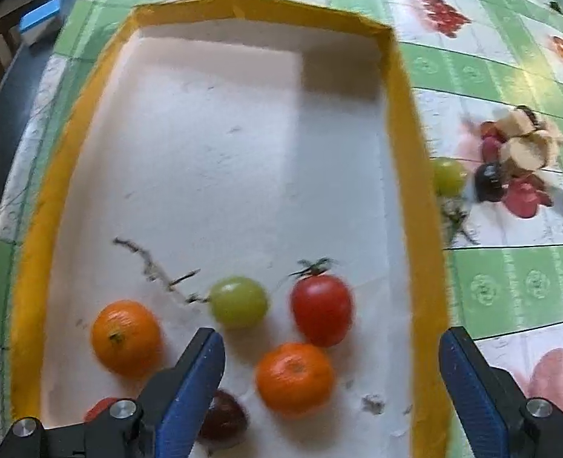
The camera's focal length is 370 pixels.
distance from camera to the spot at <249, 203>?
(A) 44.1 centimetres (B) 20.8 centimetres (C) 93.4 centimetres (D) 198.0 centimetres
B
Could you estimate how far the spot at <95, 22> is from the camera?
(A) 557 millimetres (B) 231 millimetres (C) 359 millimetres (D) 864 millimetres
B
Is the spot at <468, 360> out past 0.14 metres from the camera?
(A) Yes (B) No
B
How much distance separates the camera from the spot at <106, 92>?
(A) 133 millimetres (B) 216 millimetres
B
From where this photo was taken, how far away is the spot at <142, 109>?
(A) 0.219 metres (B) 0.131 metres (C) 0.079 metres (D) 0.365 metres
A
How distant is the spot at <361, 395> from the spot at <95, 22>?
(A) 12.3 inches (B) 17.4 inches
A
